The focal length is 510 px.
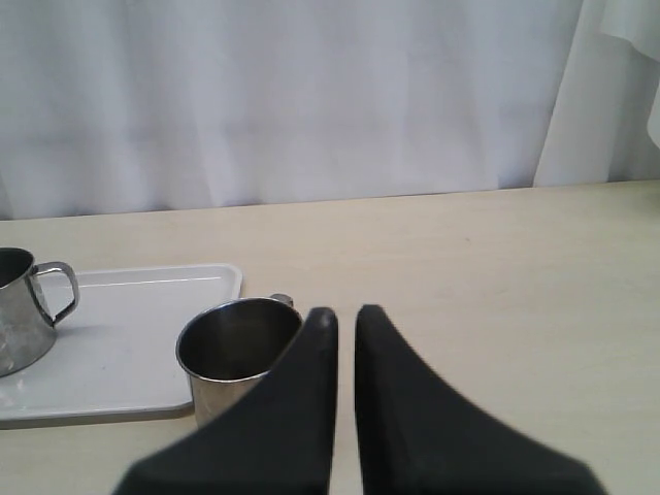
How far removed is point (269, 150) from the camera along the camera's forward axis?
0.703m

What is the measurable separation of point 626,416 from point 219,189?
0.551 m

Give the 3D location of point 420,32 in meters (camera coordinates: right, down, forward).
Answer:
(0.113, -0.242, 0.634)

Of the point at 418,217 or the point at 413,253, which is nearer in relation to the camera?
the point at 413,253

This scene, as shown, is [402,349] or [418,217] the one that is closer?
[402,349]

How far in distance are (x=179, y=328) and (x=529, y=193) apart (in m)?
0.524

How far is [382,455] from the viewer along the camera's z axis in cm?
6.8

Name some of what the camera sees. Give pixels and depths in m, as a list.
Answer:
- off-tray mug (232, 352): 0.391 m

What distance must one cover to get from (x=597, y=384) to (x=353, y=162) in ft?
1.384

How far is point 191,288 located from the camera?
0.548m

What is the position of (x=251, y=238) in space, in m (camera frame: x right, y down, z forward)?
(-0.100, 0.015, 0.649)

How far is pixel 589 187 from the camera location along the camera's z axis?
75.5cm

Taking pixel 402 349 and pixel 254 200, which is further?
pixel 254 200

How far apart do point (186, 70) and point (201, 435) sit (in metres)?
0.642

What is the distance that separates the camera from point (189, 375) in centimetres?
31.4

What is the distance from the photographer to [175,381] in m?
0.422

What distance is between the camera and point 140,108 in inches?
26.25

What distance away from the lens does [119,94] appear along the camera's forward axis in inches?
25.85
